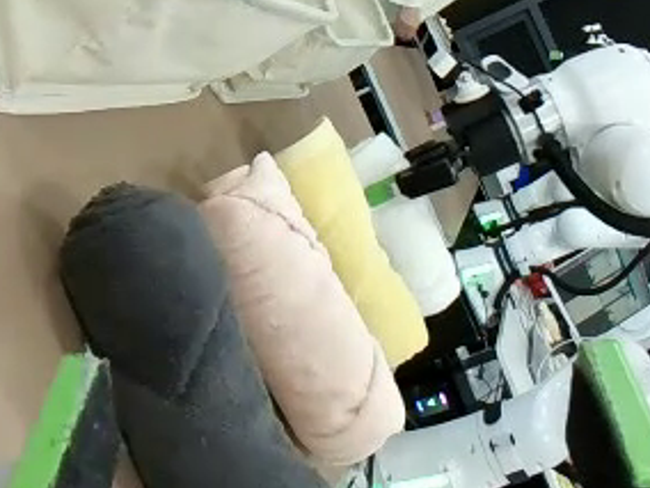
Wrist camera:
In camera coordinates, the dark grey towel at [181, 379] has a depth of 372 millimeters.
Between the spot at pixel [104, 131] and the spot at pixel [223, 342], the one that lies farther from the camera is the spot at pixel [104, 131].
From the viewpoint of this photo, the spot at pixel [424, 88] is 2717 millimeters away.
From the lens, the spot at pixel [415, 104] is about 2431 millimeters away.
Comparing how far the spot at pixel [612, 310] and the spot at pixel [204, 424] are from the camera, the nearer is the spot at pixel [204, 424].
